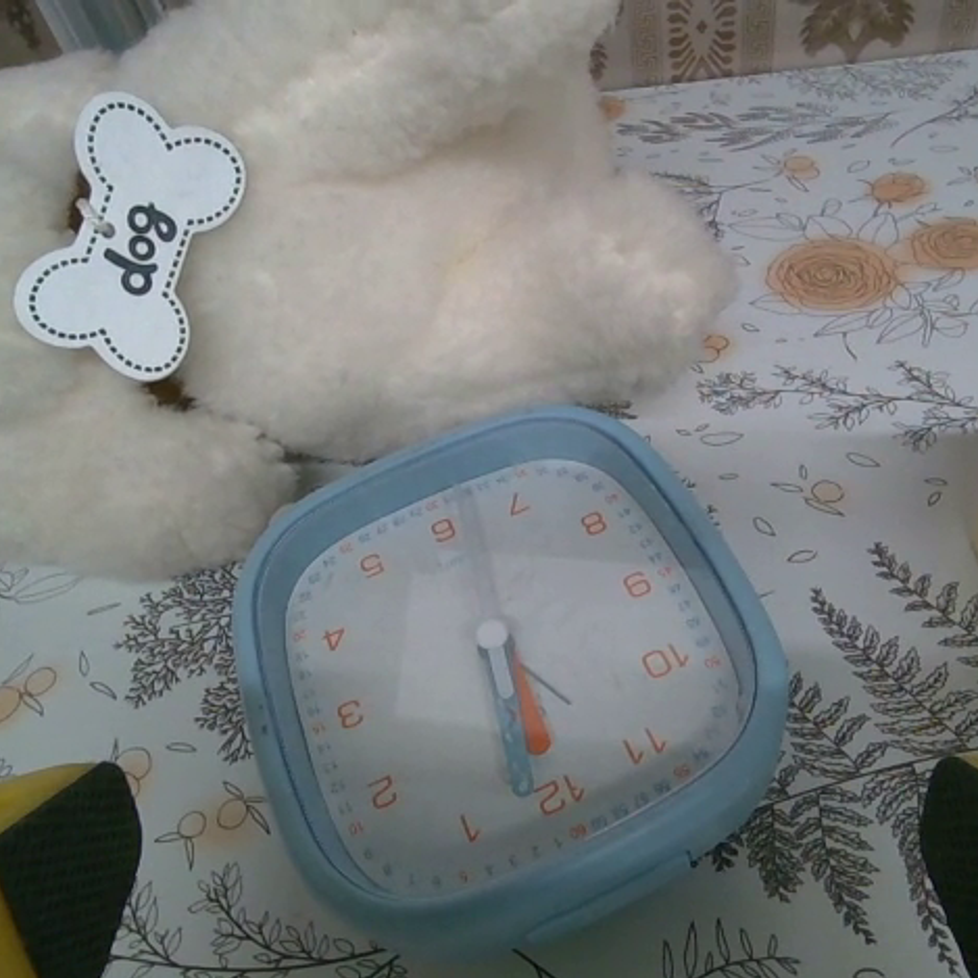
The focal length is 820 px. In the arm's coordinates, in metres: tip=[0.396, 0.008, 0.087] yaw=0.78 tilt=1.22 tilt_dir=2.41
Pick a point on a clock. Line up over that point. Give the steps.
Clock: pixel (511, 662)
Spot straight below the gripper: (565, 901)
Gap right in the picture ≈ -0.008 m
Gap up in the picture ≈ 0.042 m
Picture right, in the arm's axes = (cos(yaw), sin(yaw)) = (cos(0.78), sin(0.78)) = (0.711, 0.703)
Picture up, in the arm's axes = (-sin(yaw), cos(yaw)) = (-0.703, 0.711)
Move = gap right * picture right + gap up * picture up = -0.008 * (0.711, 0.703) + 0.042 * (-0.703, 0.711) = (-0.035, 0.024) m
Target = tip + move = (0.396, 0.008) + (-0.035, 0.024) = (0.361, 0.032) m
Length of the move = sqrt((-0.035)^2 + 0.024^2) = 0.042 m
Lined up already (within 0.02 m)? 0.042 >= 0.02, so no
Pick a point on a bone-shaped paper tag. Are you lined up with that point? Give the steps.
Bone-shaped paper tag: pixel (163, 182)
Spot straight below the gripper: (565, 901)
Gap right in the picture ≈ -0.069 m
Gap up in the picture ≈ 0.121 m
Picture right, in the arm's axes = (cos(yaw), sin(yaw)) = (cos(0.78), sin(0.78)) = (0.711, 0.703)
Picture up, in the arm's axes = (-sin(yaw), cos(yaw)) = (-0.703, 0.711)
Move = gap right * picture right + gap up * picture up = -0.069 * (0.711, 0.703) + 0.121 * (-0.703, 0.711) = (-0.134, 0.038) m
Target = tip + move = (0.396, 0.008) + (-0.134, 0.038) = (0.262, 0.046) m
Length of the move = sqrt((-0.134)^2 + 0.038^2) = 0.139 m
Lined up (within 0.02 m)? 0.139 >= 0.02, so no
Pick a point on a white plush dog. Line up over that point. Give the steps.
White plush dog: pixel (436, 259)
Spot straight below the gripper: (565, 901)
Gap right in the picture ≈ -0.018 m
Gap up in the picture ≈ 0.123 m
Picture right, in the arm's axes = (cos(yaw), sin(yaw)) = (cos(0.78), sin(0.78)) = (0.711, 0.703)
Picture up, in the arm's axes = (-sin(yaw), cos(yaw)) = (-0.703, 0.711)
Move = gap right * picture right + gap up * picture up = -0.018 * (0.711, 0.703) + 0.123 * (-0.703, 0.711) = (-0.099, 0.075) m
Target = tip + move = (0.396, 0.008) + (-0.099, 0.075) = (0.297, 0.083) m
Length of the move = sqrt((-0.099)^2 + 0.075^2) = 0.124 m
Lined up already (within 0.02 m)? 0.124 >= 0.02, so no
